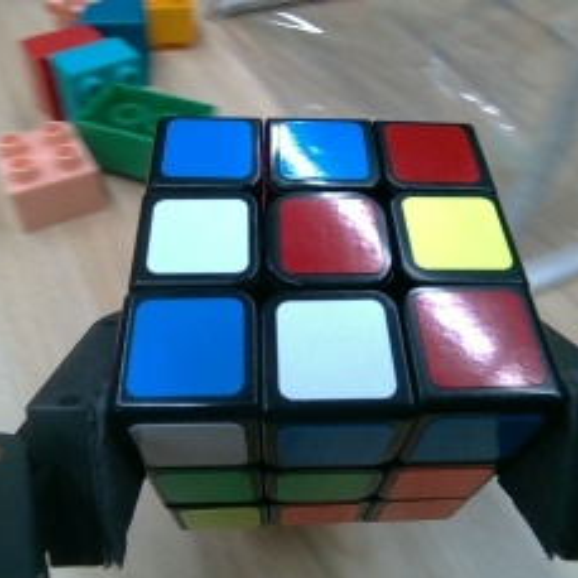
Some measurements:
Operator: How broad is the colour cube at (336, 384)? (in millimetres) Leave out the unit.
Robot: 56
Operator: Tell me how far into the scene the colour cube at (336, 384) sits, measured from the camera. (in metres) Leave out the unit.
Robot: 0.068
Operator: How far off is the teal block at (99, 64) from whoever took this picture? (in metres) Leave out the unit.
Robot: 0.225
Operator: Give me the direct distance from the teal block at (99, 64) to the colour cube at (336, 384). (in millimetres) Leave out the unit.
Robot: 205
